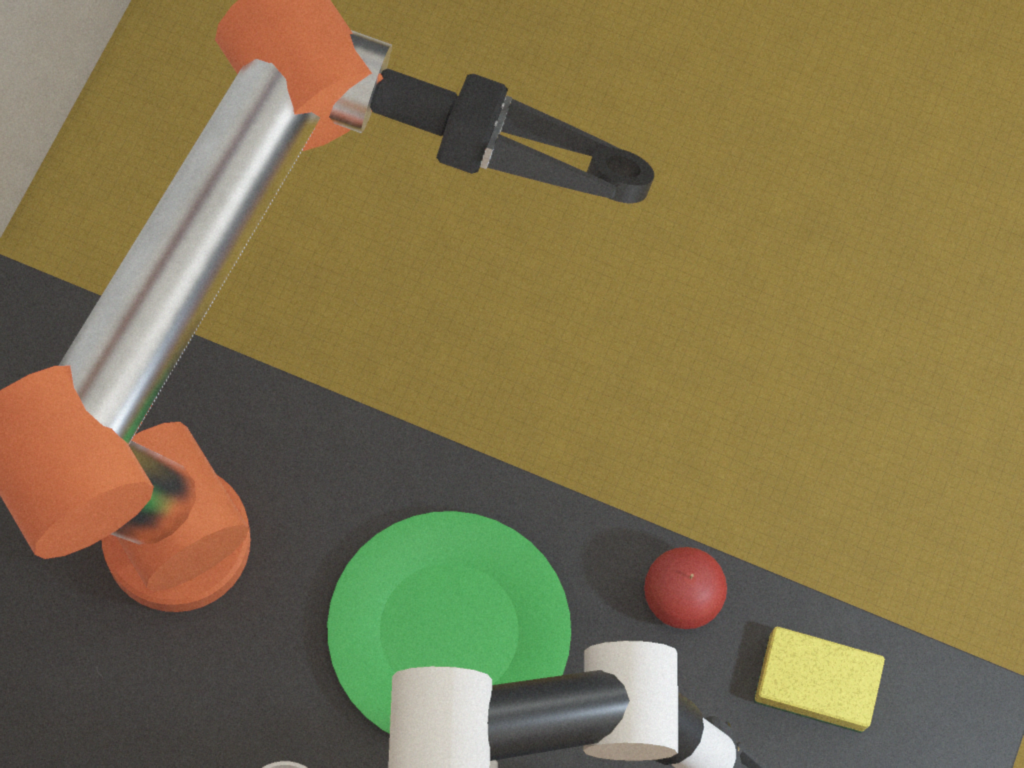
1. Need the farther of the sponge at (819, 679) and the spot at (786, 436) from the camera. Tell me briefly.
The more distant is the spot at (786, 436).
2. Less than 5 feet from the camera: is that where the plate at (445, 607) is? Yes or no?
no
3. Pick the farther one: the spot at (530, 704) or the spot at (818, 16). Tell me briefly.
The spot at (818, 16) sits farther back.
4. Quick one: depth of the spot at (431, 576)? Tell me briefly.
Around 6.9 feet.
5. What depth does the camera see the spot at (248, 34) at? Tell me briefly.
Looks like 6.1 feet.
